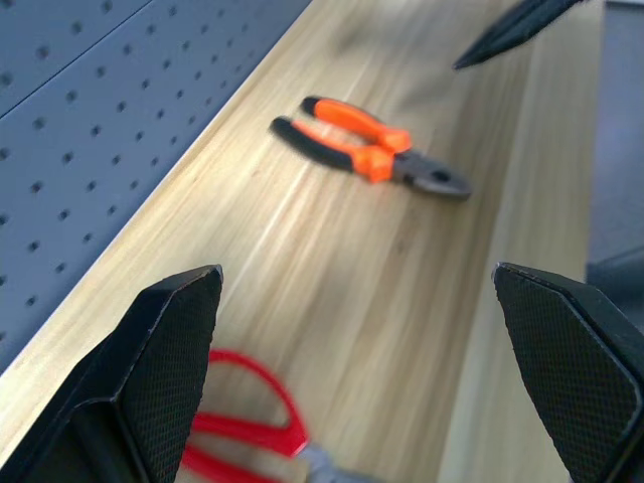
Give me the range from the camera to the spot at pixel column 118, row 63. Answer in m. 0.236 m.
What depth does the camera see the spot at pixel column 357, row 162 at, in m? 0.277 m.
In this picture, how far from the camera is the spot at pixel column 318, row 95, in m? 0.344 m.
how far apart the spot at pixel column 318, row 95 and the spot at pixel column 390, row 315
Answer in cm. 21.1 cm.
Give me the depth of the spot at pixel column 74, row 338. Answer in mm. 236 mm.
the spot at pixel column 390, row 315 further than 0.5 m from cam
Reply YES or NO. NO.
